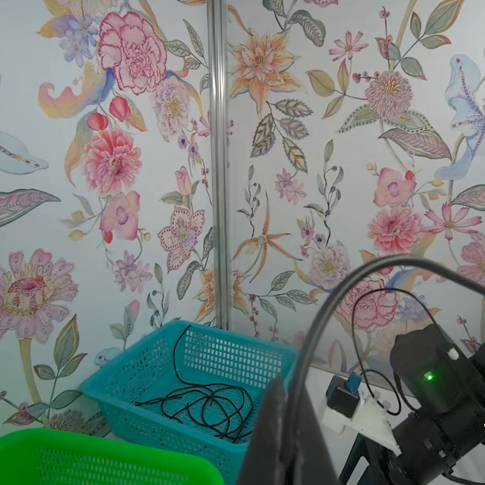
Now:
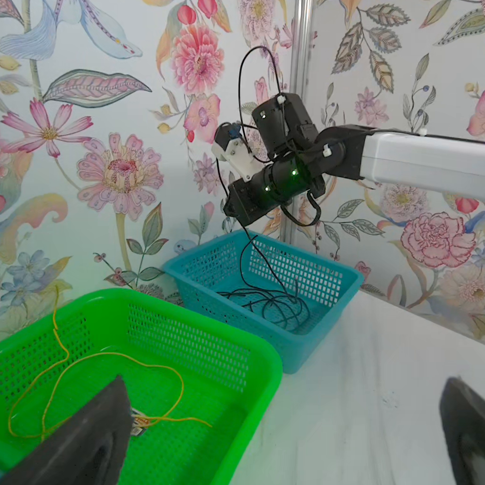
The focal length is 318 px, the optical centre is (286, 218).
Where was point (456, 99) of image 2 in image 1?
[360, 176]
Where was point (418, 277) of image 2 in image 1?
[354, 339]
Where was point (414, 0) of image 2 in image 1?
[314, 96]
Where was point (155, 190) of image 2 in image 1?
[68, 302]
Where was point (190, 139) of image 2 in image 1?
[108, 240]
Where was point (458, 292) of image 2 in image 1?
[391, 348]
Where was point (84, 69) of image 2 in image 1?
out of view
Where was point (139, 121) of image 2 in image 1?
[46, 234]
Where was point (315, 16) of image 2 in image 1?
[230, 107]
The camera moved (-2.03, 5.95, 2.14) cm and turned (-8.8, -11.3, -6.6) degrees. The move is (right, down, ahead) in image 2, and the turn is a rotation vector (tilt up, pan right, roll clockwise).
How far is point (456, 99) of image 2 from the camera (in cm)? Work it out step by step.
Match in image 1: (360, 176)
Lens distortion: small, but non-square pixels can throw off triangulation
Estimated depth ≈ 67.0 cm
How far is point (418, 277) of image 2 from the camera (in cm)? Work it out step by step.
Match in image 1: (354, 339)
Lens distortion: small, but non-square pixels can throw off triangulation
Estimated depth ≈ 79.9 cm
